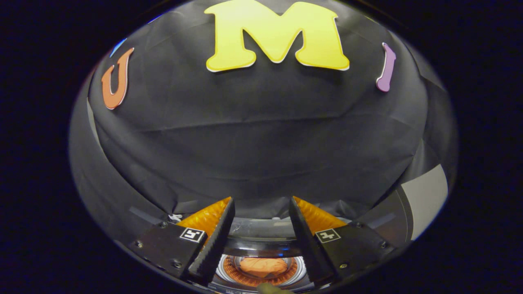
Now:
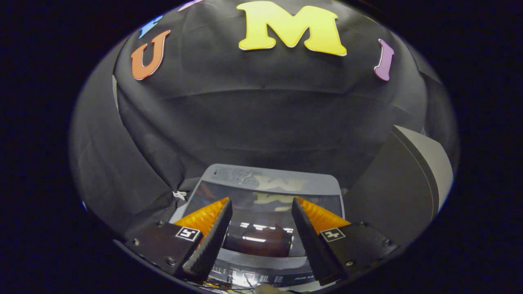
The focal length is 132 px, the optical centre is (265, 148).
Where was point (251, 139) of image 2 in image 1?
[238, 171]
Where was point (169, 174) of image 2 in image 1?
[162, 200]
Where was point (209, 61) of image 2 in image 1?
[176, 89]
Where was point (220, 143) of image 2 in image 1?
[207, 175]
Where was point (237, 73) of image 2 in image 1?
[210, 103]
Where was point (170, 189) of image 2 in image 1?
[165, 213]
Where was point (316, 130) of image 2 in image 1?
[309, 157]
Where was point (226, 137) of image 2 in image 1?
[212, 170]
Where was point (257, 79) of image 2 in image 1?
[236, 109]
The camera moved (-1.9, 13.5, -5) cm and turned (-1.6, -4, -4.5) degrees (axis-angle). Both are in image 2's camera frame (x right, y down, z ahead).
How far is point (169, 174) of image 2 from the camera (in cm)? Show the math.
Match in image 1: (162, 200)
Lens distortion: too large to triangulate
Depth: about 75.6 cm
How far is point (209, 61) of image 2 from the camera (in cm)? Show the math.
Match in image 1: (176, 89)
Lens distortion: too large to triangulate
Depth: about 33.5 cm
